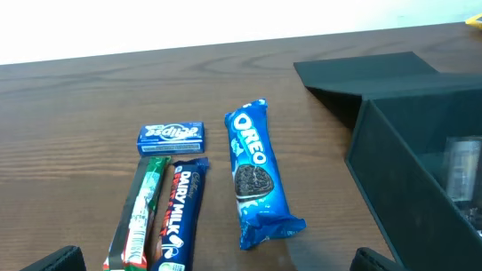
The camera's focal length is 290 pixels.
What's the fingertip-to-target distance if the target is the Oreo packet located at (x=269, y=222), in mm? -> The Oreo packet located at (x=269, y=222) is 142 mm away.
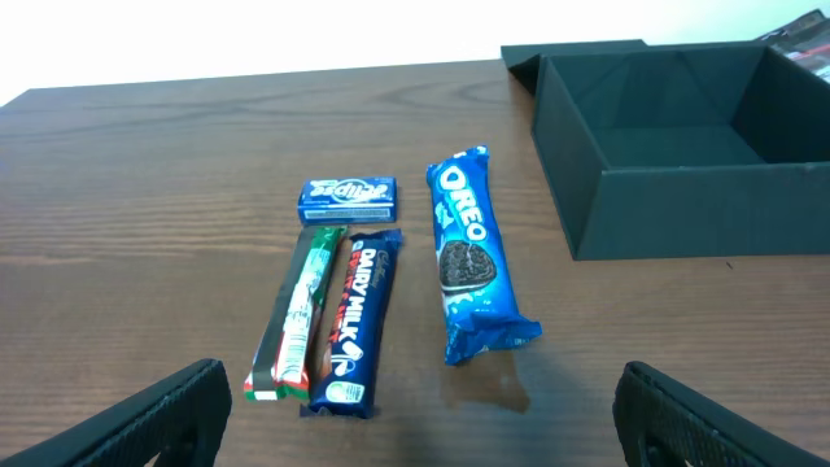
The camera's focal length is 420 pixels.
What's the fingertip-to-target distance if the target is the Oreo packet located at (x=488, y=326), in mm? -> The Oreo packet located at (x=488, y=326) is 141 mm away.
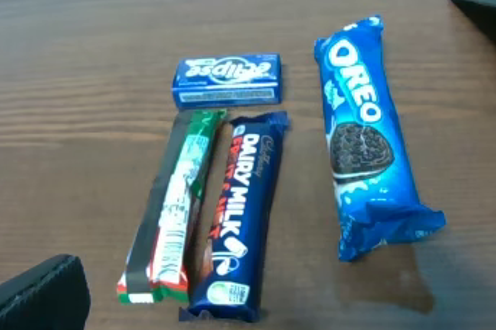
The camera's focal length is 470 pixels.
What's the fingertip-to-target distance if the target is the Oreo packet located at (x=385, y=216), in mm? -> The Oreo packet located at (x=385, y=216) is 142 mm away.
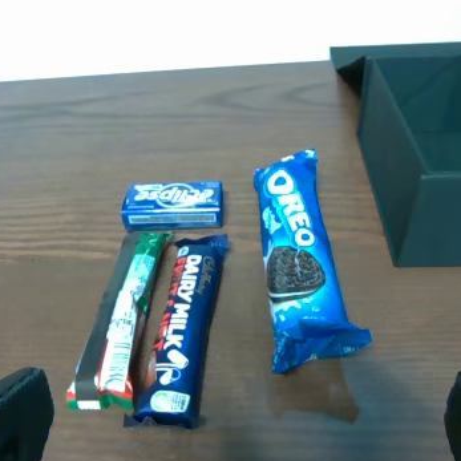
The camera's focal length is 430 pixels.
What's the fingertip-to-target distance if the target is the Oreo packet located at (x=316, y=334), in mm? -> The Oreo packet located at (x=316, y=334) is 142 mm away.
